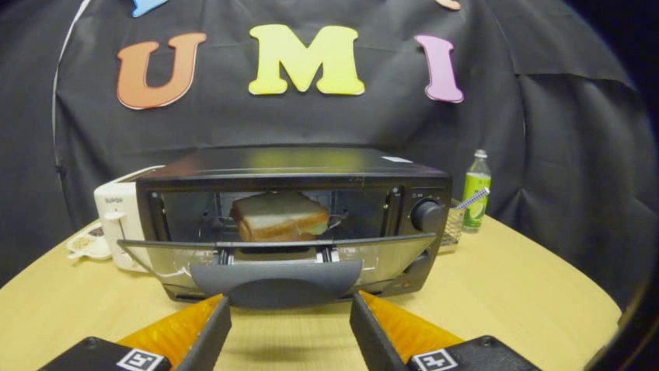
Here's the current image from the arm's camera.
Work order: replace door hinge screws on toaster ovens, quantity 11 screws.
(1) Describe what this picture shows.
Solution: A robot gripper faces a round wooden-topped table with a black appliance whose door is open and a sandwich inside, with a white appliance and a green bottle nearby and colourful letters on a black backdrop.
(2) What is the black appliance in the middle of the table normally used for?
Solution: Toasting or heating food
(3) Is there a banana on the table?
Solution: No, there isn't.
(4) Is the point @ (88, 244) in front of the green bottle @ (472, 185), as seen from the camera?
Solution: yes
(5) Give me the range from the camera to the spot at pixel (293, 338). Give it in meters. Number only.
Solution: 0.215
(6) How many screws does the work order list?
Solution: The work order lists 11 screws.
